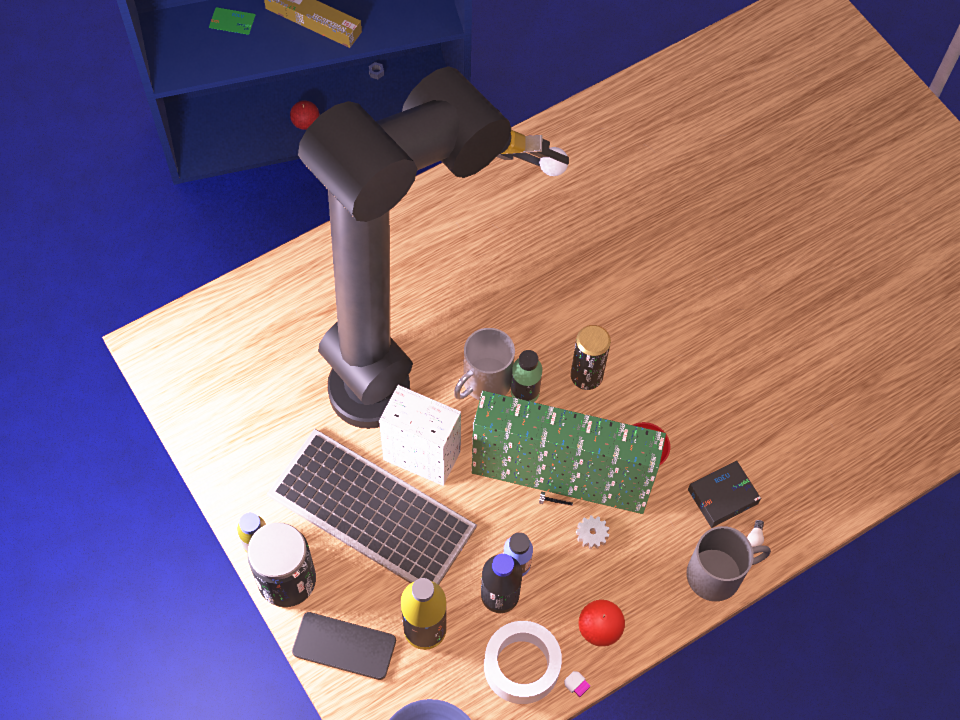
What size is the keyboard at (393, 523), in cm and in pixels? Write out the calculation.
True size ≈ 29.9 cm
Edge pixels: (291, 461), (454, 560)
Size in pixels = sqrt((454 - 291)^2 + (560 - 461)^2) = 191 px
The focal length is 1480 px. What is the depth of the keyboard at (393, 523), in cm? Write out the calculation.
Distance from the camera = focal length * true size / size in pixels = 1480 * 29.9 / 191 = 231.7 cm
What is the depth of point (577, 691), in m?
2.154
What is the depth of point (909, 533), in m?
2.963
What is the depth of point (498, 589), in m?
2.122
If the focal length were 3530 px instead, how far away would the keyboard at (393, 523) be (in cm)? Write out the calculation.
Distance from the camera = focal length * true size / size in pixels = 3530 * 29.9 / 191 = 552.6 cm
